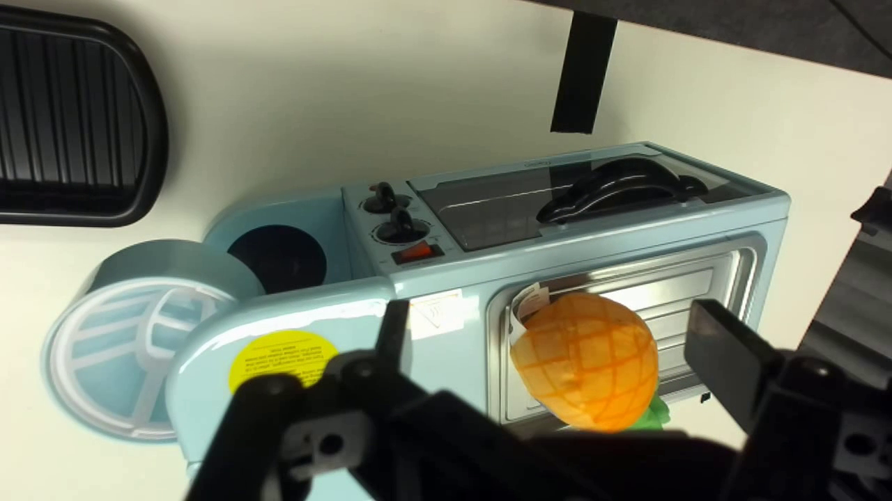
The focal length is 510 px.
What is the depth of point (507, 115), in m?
0.499
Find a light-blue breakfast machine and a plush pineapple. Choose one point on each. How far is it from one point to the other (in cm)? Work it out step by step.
Light-blue breakfast machine: at (439, 279), depth ≈ 31.1 cm
Plush pineapple: at (586, 362), depth ≈ 30.4 cm
Offset in the image plane ≈ 10.0 cm
Depth offset = 31.1 - 30.4 = 0.7 cm
Straight-line distance = sqrt(offset in the image plane^2 + depth offset^2) = sqrt(10.0^2 + 0.7^2) = 10.0 cm
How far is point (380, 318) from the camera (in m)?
0.305
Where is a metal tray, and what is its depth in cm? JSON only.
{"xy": [749, 257], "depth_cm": 37.8}
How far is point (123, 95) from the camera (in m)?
0.397
